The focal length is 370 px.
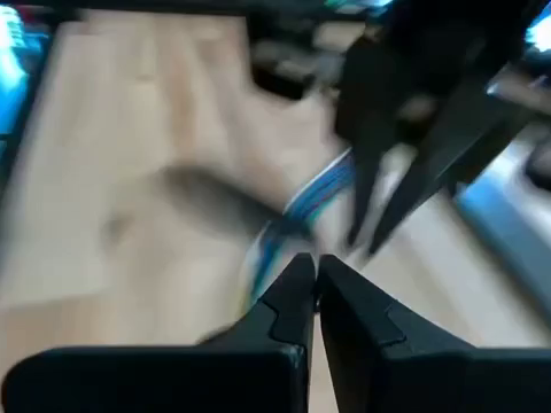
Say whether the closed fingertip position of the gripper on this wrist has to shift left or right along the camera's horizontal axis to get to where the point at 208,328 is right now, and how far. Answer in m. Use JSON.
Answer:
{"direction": "left", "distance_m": 0.046}

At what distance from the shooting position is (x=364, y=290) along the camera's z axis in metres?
0.078

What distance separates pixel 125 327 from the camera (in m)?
0.180

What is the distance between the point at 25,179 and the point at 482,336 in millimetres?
296

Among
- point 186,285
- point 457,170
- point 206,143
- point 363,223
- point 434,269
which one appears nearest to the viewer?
point 363,223

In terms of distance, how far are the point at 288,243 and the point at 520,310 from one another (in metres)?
0.143

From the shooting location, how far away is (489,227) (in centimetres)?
26.8

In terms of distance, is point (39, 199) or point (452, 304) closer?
point (452, 304)

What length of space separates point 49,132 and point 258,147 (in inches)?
6.37

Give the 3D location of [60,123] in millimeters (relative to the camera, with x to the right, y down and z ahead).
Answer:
(-172, -67, 300)

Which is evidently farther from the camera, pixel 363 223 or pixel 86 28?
pixel 86 28

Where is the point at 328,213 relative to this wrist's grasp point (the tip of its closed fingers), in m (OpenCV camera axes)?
(0.025, -0.014, 0.152)

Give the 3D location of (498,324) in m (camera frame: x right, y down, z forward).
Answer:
(0.127, 0.067, 0.207)

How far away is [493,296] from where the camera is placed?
0.221m

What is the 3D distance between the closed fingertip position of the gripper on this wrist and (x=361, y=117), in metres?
0.074

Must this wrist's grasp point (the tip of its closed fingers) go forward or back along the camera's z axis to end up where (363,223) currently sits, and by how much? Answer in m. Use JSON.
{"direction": "forward", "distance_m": 0.030}

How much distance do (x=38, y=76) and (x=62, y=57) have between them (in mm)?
47

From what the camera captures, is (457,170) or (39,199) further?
(39,199)

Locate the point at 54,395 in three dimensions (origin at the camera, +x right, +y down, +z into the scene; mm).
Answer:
(-20, 18, 35)

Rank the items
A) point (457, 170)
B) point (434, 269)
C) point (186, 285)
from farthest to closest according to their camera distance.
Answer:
1. point (434, 269)
2. point (186, 285)
3. point (457, 170)

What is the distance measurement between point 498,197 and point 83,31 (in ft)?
1.571

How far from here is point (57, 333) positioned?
174mm

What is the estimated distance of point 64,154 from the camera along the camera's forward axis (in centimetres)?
27.2

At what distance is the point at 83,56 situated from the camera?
395 mm

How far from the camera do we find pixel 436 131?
0.478ft

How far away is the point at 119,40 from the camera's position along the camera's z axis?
438 mm

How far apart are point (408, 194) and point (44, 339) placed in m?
0.172
